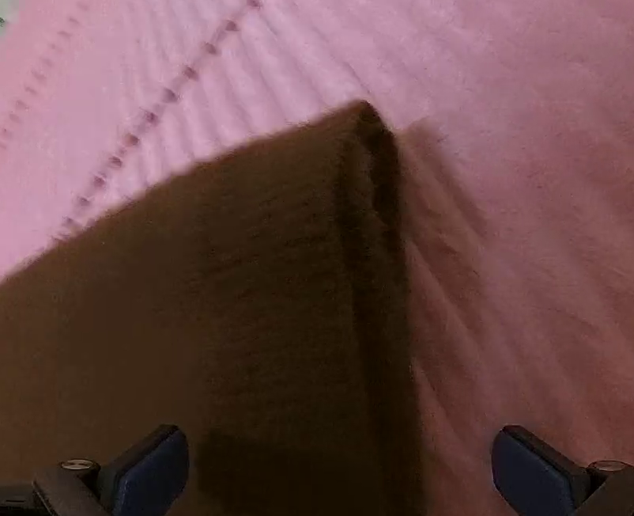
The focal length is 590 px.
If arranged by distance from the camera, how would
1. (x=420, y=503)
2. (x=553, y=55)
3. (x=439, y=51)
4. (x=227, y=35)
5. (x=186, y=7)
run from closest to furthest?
(x=420, y=503) → (x=553, y=55) → (x=439, y=51) → (x=227, y=35) → (x=186, y=7)

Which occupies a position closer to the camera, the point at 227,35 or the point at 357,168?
the point at 357,168

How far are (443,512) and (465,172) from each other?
0.11 metres

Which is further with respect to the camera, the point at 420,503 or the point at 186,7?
the point at 186,7

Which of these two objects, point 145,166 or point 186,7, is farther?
point 186,7

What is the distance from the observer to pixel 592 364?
140 mm

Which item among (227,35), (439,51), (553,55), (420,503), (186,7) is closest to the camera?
(420,503)

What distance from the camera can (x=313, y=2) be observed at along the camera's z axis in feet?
0.96

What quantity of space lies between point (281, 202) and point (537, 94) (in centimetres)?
9.3

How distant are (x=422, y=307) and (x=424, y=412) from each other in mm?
33

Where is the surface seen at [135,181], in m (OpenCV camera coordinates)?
(-0.110, -0.047, 0.344)

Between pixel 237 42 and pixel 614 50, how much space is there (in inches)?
8.79

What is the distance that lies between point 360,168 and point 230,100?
14.3 cm

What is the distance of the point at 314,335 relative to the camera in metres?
0.17

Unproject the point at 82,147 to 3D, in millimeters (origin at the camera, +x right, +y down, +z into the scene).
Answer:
(-185, -89, 436)

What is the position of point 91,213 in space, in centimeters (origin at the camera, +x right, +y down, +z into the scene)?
(-15.1, -3.1, 37.4)

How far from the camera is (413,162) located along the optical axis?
0.21m

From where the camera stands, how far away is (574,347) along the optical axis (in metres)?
0.14

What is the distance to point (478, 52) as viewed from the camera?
20.6cm

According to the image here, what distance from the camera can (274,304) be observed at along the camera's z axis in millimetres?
178

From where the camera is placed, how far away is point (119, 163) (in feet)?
1.23

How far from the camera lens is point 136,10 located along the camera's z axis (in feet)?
1.59

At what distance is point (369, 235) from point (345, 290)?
0.02 m
